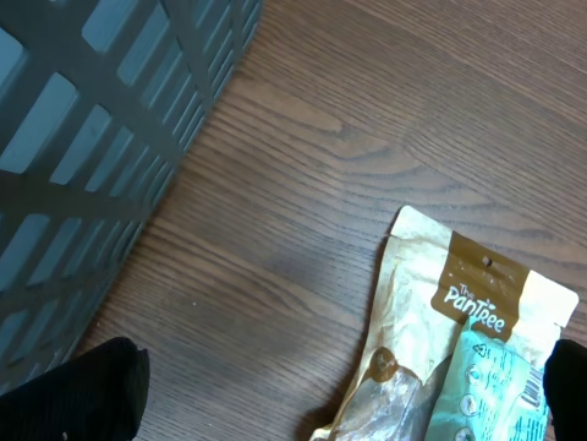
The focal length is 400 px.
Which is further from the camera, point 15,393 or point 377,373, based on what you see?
point 377,373

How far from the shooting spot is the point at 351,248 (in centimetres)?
29.1

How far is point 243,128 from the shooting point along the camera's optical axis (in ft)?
0.972

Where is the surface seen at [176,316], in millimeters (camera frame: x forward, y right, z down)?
(286, -80, 67)

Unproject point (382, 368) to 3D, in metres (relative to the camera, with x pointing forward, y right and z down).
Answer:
(0.257, 0.059, 0.097)

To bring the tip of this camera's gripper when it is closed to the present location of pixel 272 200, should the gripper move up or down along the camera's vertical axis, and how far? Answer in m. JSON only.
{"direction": "up", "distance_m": 0.049}

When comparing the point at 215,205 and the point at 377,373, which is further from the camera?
the point at 215,205

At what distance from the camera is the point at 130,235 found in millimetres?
262

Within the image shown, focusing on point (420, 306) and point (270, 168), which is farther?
point (270, 168)

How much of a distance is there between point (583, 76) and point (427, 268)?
0.704ft

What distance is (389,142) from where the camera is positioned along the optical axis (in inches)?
11.72

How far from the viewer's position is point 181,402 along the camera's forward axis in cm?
28.2

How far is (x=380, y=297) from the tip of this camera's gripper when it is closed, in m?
0.188

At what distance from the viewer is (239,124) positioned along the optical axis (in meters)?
0.297

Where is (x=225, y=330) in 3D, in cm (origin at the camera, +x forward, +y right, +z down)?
(28.6, -4.7, 7.7)

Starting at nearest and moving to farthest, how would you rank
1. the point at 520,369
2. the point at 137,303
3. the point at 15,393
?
the point at 15,393 → the point at 520,369 → the point at 137,303

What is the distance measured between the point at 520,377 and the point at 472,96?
0.690 ft

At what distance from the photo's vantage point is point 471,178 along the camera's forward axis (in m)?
0.297

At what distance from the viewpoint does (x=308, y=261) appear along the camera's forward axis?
29.0cm

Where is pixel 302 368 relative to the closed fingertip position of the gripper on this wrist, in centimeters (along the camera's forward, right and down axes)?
(19.0, -0.2, 7.2)

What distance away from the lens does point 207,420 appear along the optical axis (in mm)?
281

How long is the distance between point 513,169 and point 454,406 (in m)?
0.182

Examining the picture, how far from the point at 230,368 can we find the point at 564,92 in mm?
338

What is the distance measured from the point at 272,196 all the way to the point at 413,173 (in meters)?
0.109

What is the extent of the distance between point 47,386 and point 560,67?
1.256ft

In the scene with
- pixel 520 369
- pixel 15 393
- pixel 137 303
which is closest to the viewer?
pixel 15 393

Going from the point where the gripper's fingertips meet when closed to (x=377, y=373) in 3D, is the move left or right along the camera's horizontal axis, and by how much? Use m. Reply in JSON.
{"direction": "right", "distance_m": 0.047}
